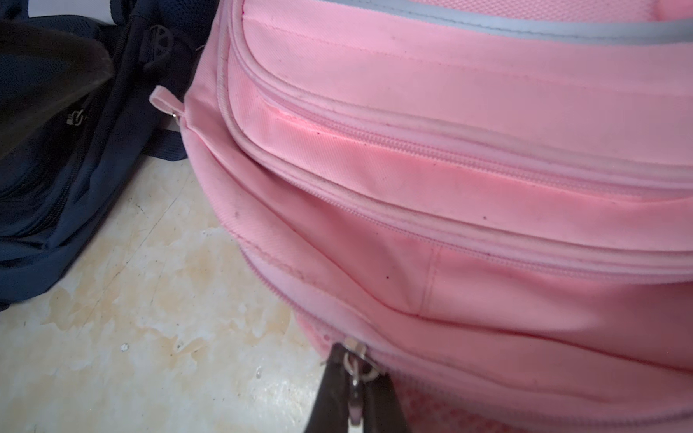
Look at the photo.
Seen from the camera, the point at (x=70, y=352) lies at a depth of 20 centimeters.
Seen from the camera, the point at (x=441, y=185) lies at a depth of 10 centimeters.
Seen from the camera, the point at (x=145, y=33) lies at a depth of 21 centimeters.
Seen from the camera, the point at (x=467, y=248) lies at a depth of 9 centimeters.
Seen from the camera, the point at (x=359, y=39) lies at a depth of 11 centimeters.
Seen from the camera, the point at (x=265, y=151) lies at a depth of 12 centimeters.
